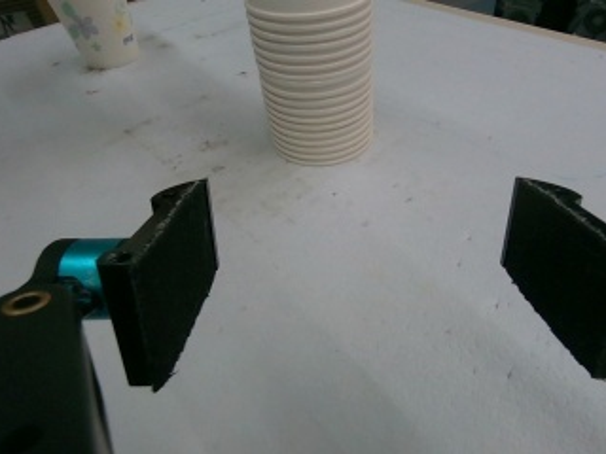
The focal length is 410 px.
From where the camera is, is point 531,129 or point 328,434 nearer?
point 328,434

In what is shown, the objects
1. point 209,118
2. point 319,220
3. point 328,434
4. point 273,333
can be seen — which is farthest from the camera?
point 209,118

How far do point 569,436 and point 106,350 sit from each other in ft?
0.625

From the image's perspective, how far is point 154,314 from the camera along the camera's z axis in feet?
0.254

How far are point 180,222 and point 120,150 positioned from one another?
9.72 inches

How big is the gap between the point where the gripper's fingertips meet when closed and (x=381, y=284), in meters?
0.092

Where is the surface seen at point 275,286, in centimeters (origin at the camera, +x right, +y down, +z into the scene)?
(-1.3, 2.9, 20.5)

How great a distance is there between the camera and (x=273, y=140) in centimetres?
28.3

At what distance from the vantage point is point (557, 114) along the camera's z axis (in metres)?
0.287

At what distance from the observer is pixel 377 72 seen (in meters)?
0.359

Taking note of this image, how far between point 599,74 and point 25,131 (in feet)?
1.539

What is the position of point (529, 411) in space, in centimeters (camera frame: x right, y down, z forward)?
(8.6, 7.0, 15.0)

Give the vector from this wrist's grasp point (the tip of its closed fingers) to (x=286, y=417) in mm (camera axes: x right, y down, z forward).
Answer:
(-22, 67, 48)

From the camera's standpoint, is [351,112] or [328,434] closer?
[328,434]

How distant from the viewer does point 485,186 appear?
9.46 inches

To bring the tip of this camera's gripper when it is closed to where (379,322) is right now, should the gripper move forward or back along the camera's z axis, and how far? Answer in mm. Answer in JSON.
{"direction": "forward", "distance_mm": 72}

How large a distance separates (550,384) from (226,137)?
0.823 ft

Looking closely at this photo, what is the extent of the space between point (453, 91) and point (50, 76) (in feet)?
1.252

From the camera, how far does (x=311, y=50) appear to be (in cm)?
21.9

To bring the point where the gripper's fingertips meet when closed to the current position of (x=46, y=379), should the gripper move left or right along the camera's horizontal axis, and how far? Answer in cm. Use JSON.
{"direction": "left", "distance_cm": 4.8}

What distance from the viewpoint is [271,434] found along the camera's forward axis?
156 mm

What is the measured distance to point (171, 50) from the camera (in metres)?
0.440

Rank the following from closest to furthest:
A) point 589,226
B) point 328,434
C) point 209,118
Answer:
1. point 589,226
2. point 328,434
3. point 209,118

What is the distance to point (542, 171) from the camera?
0.804 feet

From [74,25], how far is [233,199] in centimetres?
27.7

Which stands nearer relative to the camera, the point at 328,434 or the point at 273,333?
the point at 328,434

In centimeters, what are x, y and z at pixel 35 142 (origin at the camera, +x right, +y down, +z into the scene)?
(-20.6, -6.5, 32.8)
